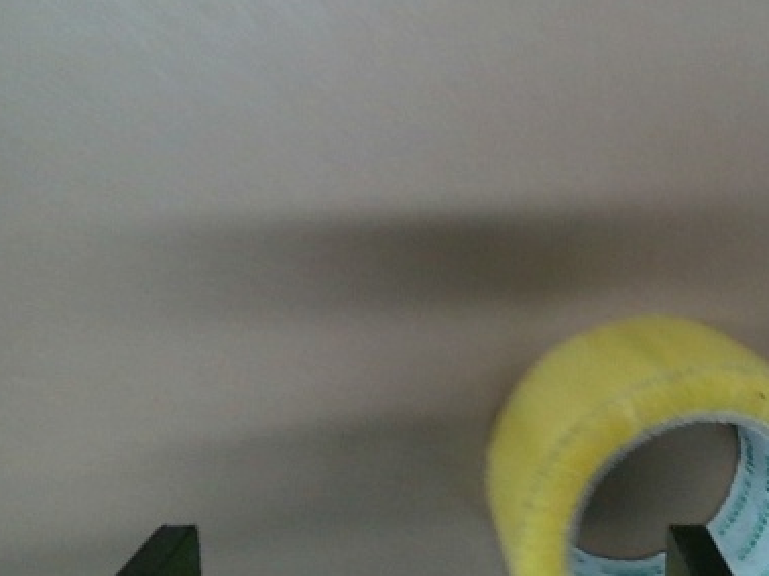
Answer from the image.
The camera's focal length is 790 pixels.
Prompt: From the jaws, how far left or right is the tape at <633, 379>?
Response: Right 5.3 centimeters

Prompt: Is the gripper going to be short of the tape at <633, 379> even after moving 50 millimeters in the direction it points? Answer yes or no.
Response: Yes

